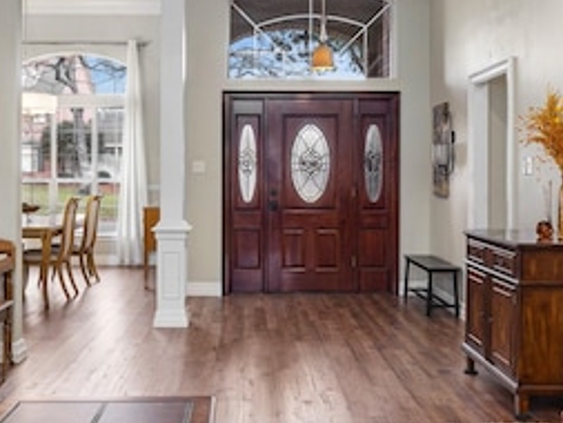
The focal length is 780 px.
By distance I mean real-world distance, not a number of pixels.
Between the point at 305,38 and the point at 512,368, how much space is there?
15.2 feet

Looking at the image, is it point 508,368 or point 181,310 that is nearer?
point 508,368

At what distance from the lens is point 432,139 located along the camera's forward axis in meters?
7.59

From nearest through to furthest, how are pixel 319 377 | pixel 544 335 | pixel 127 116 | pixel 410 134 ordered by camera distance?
pixel 544 335 < pixel 319 377 < pixel 410 134 < pixel 127 116

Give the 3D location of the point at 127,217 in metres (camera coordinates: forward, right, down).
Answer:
(9.77, -1.92, 0.06)

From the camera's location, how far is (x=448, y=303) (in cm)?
704

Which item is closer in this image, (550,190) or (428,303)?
(550,190)

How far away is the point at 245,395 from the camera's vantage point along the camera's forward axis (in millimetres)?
4263

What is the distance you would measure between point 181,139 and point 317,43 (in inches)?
89.9

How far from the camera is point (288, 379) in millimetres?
4583

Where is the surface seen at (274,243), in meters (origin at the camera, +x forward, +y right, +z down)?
(7.81, -0.07, 0.31)

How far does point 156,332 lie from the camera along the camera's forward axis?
19.3ft

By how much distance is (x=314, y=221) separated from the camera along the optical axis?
780cm

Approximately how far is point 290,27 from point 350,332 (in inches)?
130

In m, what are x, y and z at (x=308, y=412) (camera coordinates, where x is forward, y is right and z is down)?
(3.95, 0.13, 1.00)

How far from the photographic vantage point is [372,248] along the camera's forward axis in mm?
7874

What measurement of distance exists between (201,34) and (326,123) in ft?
4.92

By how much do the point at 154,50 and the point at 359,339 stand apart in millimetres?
5454

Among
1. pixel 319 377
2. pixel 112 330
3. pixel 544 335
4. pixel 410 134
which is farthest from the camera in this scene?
pixel 410 134

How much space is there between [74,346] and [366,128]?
12.1ft

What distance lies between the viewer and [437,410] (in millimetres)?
3990

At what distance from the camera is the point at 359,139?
25.5ft
